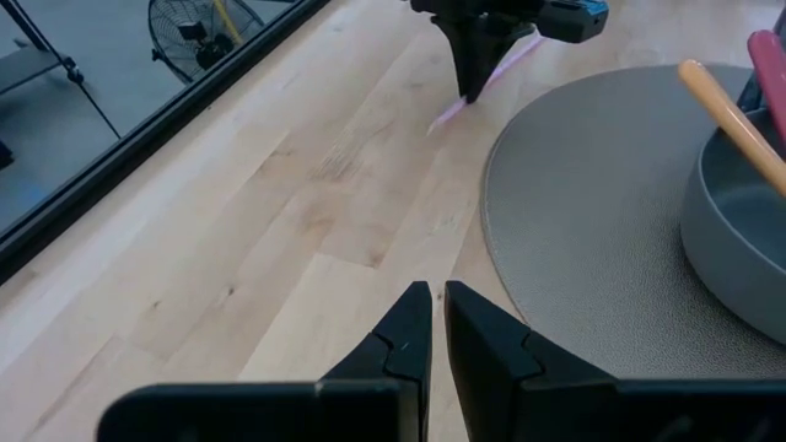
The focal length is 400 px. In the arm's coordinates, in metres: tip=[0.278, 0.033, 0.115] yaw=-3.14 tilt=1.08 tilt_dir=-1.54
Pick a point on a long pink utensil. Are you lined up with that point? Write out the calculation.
Long pink utensil: pixel (765, 48)
Going straight down, the gripper lands at: (428, 426)
Error right in the image ≈ 0.211 m
Error up in the image ≈ 0.182 m
Image right, in the arm's axes = (cos(yaw), sin(yaw)) = (cos(-3.14), sin(-3.14)) = (-1.000, -0.002)
Image up, in the arm's axes = (-sin(yaw), cos(yaw)) = (0.002, -1.000)
Move = error right · image right + error up · image up = 0.211 · (-1.000, -0.002) + 0.182 · (0.002, -1.000) = (-0.211, -0.182) m
New position = tip + move = (0.278, 0.033) + (-0.211, -0.182) = (0.067, -0.149) m
Length of the move = √((-0.211)² + (-0.182)²) = 0.279 m
Lined up (within 0.02 m)? 0.279 ≥ 0.02, so no
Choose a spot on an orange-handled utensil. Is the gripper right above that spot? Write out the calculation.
Orange-handled utensil: pixel (696, 79)
Going straight down, the gripper lands at: (428, 426)
Error right in the image ≈ 0.165 m
Error up in the image ≈ 0.162 m
Image right, in the arm's axes = (cos(yaw), sin(yaw)) = (cos(-3.14), sin(-3.14)) = (-1.000, -0.002)
Image up, in the arm's axes = (-sin(yaw), cos(yaw)) = (0.002, -1.000)
Move = error right · image right + error up · image up = 0.165 · (-1.000, -0.002) + 0.162 · (0.002, -1.000) = (-0.165, -0.162) m
New position = tip + move = (0.278, 0.033) + (-0.165, -0.162) = (0.113, -0.129) m
Length of the move = √((-0.165)² + (-0.162)²) = 0.231 m
Lined up (within 0.02 m)? 0.231 ≥ 0.02, so no
